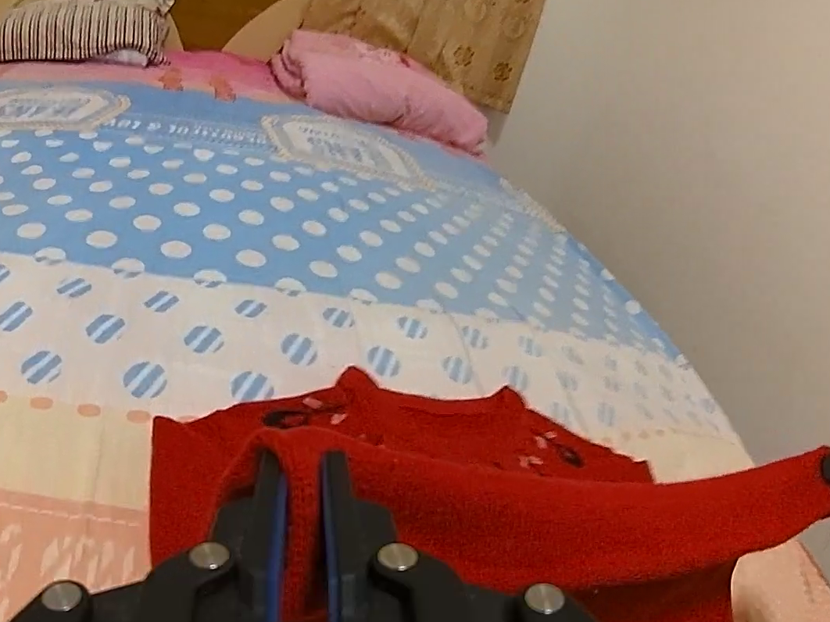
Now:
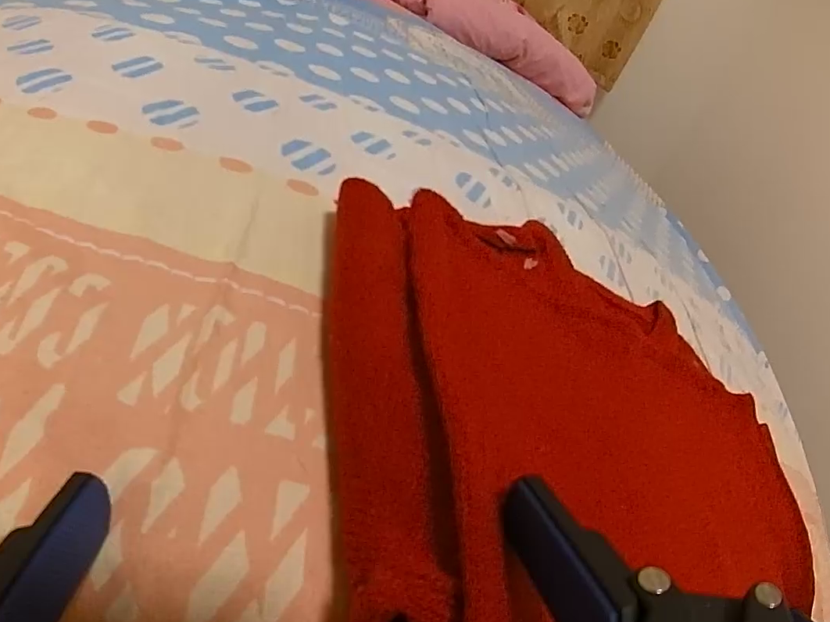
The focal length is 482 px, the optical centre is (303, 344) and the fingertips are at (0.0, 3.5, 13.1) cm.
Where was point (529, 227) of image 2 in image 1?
[342, 381]
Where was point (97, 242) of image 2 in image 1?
[8, 501]
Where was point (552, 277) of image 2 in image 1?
[363, 423]
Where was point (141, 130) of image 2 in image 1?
[22, 392]
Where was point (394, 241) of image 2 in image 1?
[191, 457]
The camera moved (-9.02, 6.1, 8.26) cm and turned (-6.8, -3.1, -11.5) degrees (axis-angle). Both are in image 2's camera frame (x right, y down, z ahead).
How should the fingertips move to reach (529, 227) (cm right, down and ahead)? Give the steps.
Same point in image 1: (342, 381)
Lens distortion: too large to triangulate
Depth ≈ 25.7 cm
Right of the camera ≈ 13.4 cm
Down from the camera ≈ -6.9 cm
Offset = (right, down, depth) − fingertips = (13.4, -6.9, 25.7) − (0.0, 3.5, 13.1) = (13.4, -10.4, 12.6) cm
Between the fingers? no
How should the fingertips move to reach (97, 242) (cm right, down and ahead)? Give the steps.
Same point in image 1: (8, 501)
Lens distortion: too large to triangulate
Depth ≈ 14.8 cm
Right of the camera ≈ -6.9 cm
Down from the camera ≈ -3.4 cm
Offset = (right, down, depth) − fingertips = (-6.9, -3.4, 14.8) − (0.0, 3.5, 13.1) = (-6.9, -6.9, 1.7) cm
Between the fingers? no
